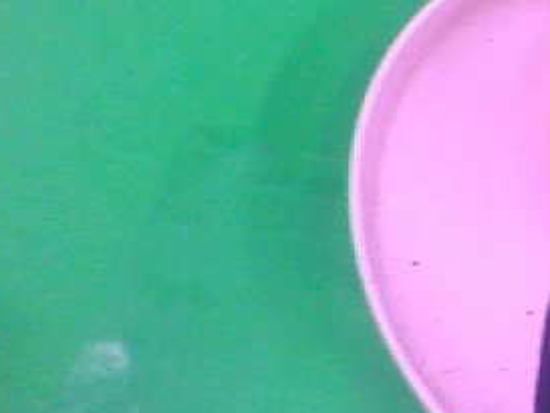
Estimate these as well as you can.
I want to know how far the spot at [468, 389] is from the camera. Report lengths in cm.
32.2

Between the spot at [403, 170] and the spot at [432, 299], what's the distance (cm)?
4.5

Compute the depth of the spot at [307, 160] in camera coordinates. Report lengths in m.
0.350

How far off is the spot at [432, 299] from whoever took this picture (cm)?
33.1

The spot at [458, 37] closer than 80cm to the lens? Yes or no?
yes

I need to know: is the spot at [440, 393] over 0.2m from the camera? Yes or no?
yes

